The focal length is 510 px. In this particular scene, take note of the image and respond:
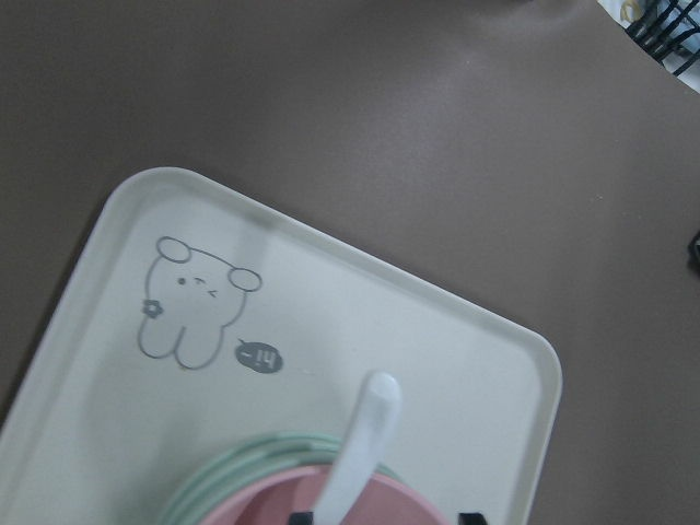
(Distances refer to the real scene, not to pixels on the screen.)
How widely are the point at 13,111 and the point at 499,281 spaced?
304 mm

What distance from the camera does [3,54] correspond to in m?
0.255

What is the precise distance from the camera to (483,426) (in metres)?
0.343

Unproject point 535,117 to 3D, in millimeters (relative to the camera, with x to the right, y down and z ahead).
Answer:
(136, -109, 376)

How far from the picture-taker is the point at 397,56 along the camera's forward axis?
33.6cm

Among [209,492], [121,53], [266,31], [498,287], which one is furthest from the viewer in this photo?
[498,287]

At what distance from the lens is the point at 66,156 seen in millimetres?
262

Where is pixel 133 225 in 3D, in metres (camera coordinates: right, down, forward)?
(-0.115, -0.021, 0.269)

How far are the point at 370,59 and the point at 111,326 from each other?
0.224 m

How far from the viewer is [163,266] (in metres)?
0.275

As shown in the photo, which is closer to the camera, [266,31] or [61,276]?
[61,276]

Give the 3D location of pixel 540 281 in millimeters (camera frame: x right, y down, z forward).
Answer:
(138, 12, 368)

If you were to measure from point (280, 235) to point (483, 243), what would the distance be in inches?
5.65

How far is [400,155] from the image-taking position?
333 mm

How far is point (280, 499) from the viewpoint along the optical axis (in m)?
0.253

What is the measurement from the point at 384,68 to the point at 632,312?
268 millimetres

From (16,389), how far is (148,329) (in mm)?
66

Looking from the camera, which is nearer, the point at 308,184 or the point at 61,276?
the point at 61,276

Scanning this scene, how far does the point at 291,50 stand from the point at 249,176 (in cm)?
8.3

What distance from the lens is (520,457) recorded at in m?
0.352

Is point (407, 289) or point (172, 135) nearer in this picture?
point (172, 135)

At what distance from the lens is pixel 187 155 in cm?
28.4

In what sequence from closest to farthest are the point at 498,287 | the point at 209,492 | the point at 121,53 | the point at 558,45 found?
the point at 209,492, the point at 121,53, the point at 498,287, the point at 558,45
